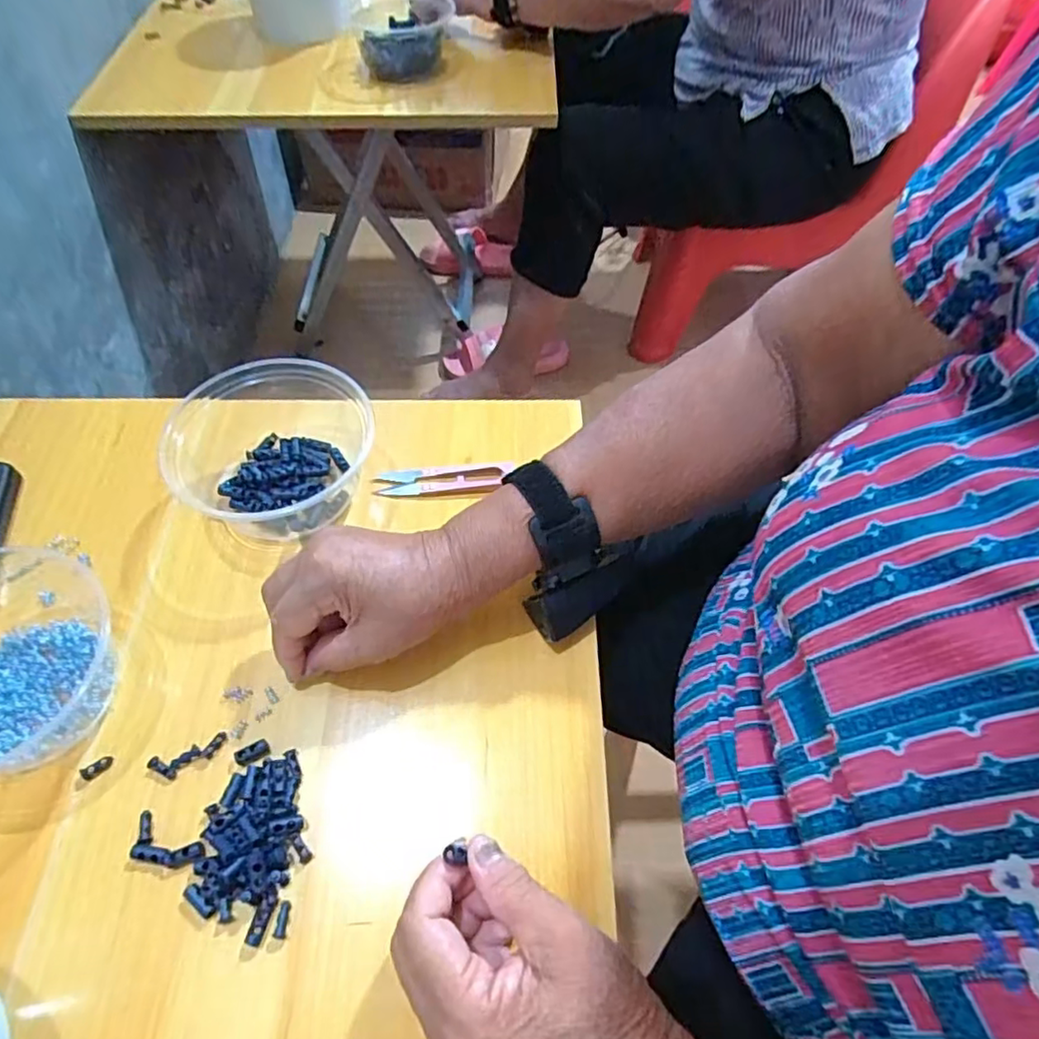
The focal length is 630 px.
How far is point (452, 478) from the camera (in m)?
0.45
